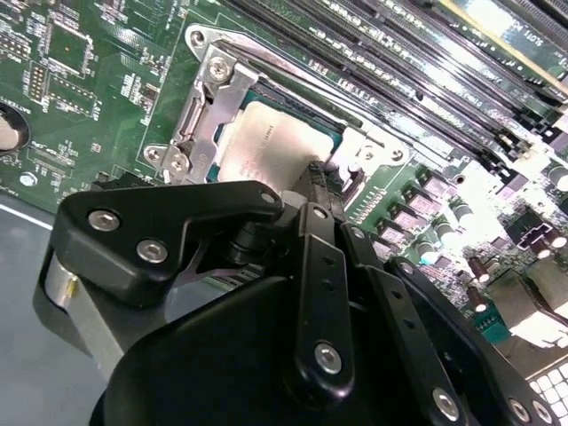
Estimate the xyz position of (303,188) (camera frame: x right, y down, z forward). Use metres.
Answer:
(0.009, -0.009, 0.144)

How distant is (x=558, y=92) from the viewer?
115mm

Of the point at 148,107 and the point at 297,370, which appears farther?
the point at 148,107

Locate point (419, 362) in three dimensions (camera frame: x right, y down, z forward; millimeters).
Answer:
(28, 31, 71)

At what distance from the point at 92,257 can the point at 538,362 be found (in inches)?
8.09

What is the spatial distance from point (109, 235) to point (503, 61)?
142mm

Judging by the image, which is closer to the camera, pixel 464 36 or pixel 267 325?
pixel 267 325

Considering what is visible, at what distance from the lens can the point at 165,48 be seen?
137 millimetres

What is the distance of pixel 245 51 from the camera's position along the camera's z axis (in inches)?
5.23

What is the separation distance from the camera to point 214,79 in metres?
0.14

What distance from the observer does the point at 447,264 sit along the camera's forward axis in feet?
0.60

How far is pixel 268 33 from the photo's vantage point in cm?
13.0

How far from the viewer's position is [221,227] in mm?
100

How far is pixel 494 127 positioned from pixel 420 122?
0.096 ft

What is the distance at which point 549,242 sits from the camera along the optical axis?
0.520 feet

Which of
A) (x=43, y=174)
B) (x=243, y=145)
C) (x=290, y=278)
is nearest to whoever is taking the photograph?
(x=290, y=278)

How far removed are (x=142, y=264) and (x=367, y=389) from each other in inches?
2.01

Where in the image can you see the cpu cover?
(206, 99)
